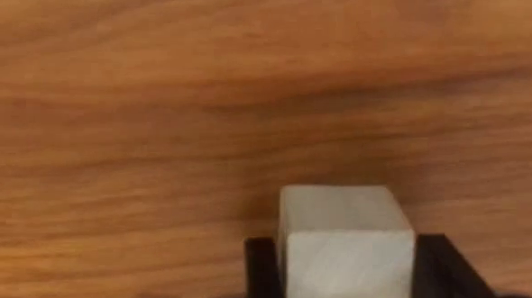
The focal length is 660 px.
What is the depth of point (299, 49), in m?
0.161
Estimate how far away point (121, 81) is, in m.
0.165
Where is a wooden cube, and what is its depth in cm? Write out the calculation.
Pixel: (350, 284)
Edges: (278, 261), (413, 264)
Size in the image = sqrt((413 - 278)^2 + (264 - 261)^2) = 135 px
Actual size: about 3.0 cm
Depth = focal length * actual size / size in the image = 660 * 3.0 / 135 = 14.7 cm
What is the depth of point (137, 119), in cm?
16.8
